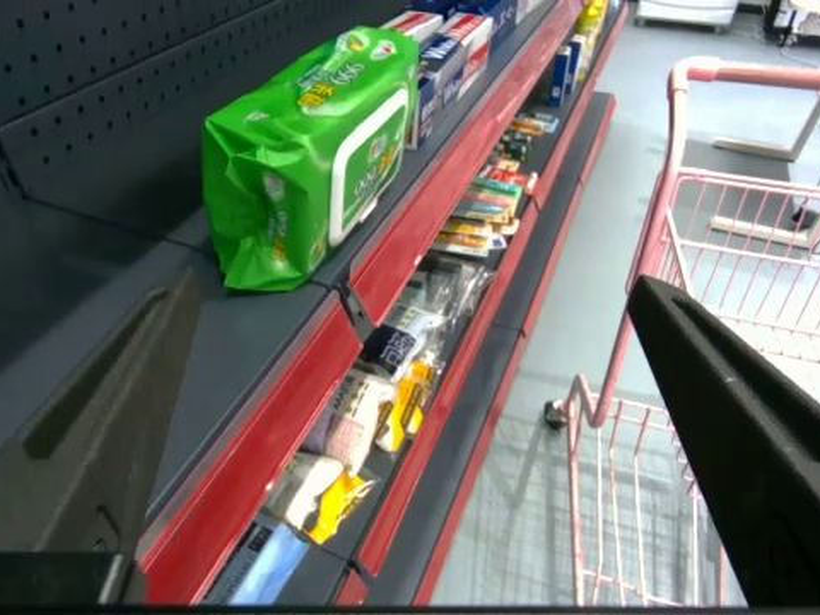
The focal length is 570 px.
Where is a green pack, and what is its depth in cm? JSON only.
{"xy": [303, 142], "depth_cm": 29.6}
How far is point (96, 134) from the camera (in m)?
0.534
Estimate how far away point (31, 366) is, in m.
0.327
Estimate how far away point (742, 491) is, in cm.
9.1
